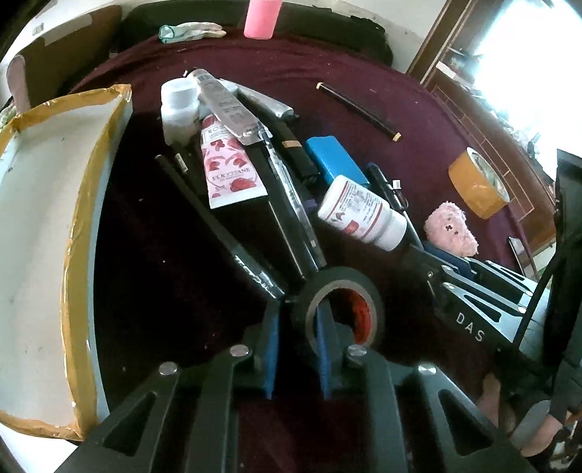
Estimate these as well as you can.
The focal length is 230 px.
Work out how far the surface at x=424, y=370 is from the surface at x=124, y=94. around 28 centimetres
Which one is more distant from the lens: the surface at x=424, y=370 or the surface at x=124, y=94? the surface at x=124, y=94
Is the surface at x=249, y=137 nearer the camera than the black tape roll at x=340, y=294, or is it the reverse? the black tape roll at x=340, y=294
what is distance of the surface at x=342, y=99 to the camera around 27 centimetres
